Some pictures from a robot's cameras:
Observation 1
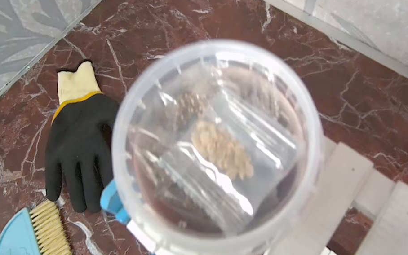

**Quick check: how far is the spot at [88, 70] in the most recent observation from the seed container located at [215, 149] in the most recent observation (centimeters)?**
49.0 centimeters

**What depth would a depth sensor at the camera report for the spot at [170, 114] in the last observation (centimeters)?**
10.3 centimeters

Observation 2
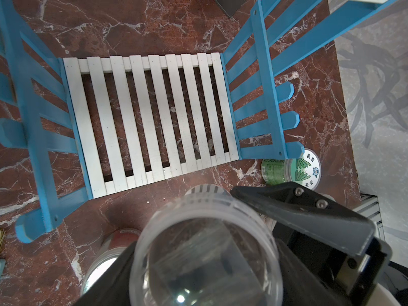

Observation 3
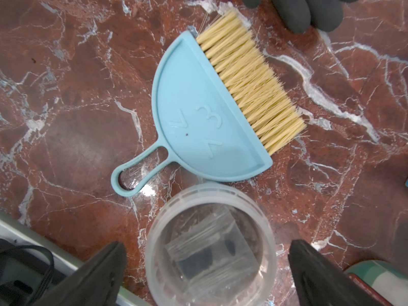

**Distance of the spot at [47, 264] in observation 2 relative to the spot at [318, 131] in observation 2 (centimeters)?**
63.0 centimeters

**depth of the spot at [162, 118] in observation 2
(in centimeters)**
31.2 centimeters

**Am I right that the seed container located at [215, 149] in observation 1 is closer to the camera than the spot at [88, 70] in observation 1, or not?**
Yes

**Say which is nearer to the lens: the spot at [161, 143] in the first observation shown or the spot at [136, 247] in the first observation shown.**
The spot at [161, 143] in the first observation shown

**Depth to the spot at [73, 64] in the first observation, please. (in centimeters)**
56.0 centimeters

